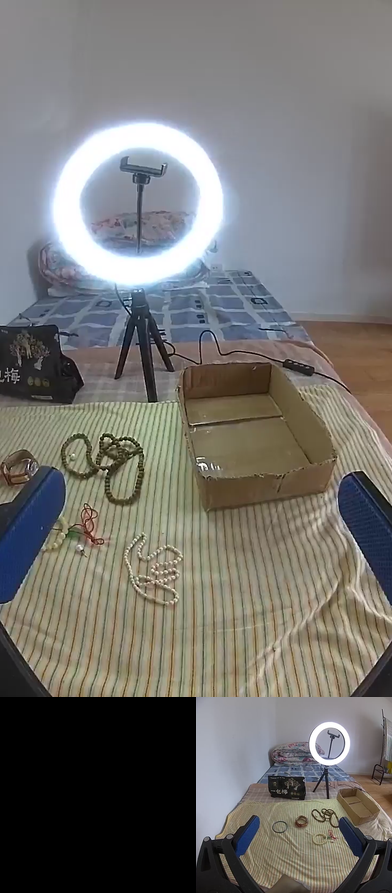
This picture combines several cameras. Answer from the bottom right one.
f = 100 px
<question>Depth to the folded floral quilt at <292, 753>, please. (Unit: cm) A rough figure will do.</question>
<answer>Approx. 126 cm</answer>
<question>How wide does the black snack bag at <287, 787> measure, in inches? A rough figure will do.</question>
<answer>Approx. 5 in</answer>
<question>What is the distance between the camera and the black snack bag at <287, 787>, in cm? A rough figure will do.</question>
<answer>Approx. 58 cm</answer>
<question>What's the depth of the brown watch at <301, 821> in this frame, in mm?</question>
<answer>Approx. 438 mm</answer>
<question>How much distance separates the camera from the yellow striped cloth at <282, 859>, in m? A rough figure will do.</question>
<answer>Approx. 0.27 m</answer>
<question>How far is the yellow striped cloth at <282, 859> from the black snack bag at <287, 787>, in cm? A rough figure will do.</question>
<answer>Approx. 40 cm</answer>
